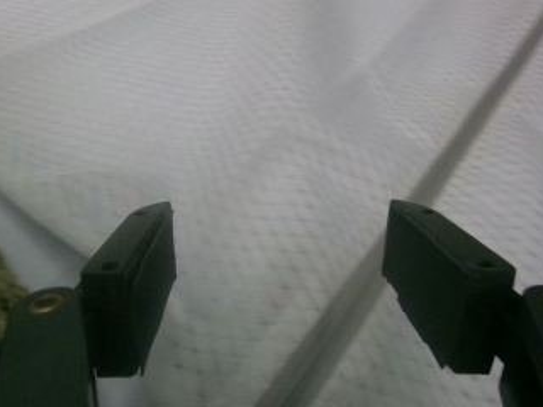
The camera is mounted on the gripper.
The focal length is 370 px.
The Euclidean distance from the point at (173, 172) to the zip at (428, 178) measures 4.6 in.
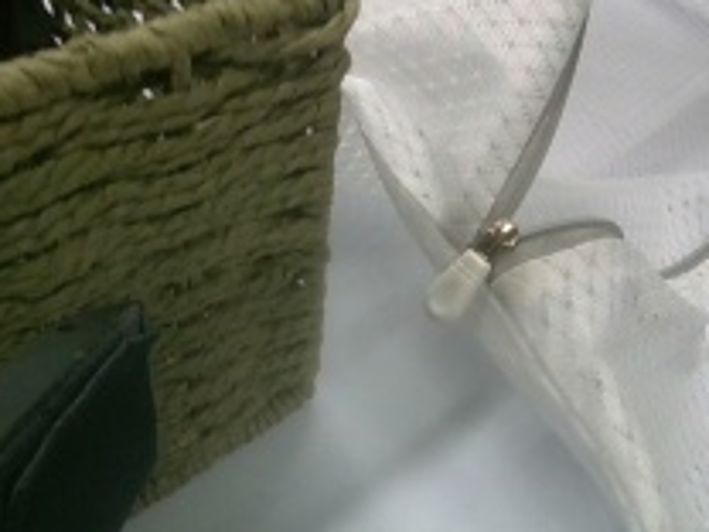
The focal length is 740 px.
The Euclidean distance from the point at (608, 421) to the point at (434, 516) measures 2.1 in.
